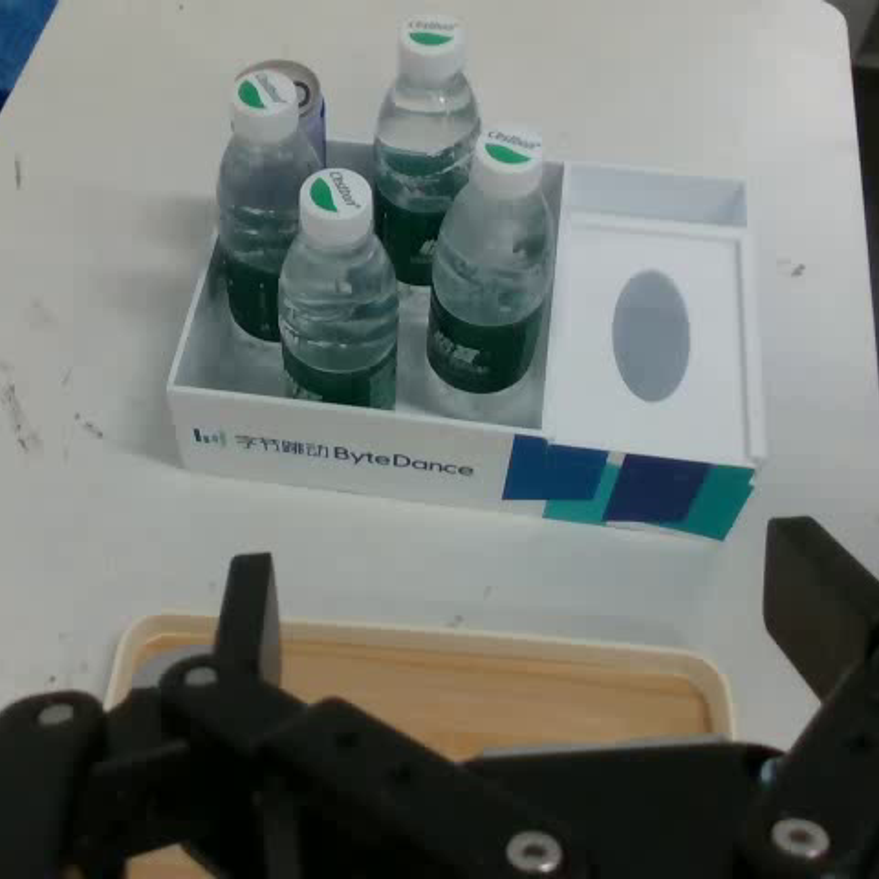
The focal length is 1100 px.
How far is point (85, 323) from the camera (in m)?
0.686
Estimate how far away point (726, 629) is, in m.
0.566
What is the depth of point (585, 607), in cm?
57.5
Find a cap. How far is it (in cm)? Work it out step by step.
Position in the image: (334, 196)
Edges: (336, 169), (336, 244)
Size in the image = 244 - 169 = 75 px
Physical size ≈ 3.4 cm
Depth = focal length × physical size / size in the image = 1100 × 3.4 / 75 = 49.9 cm
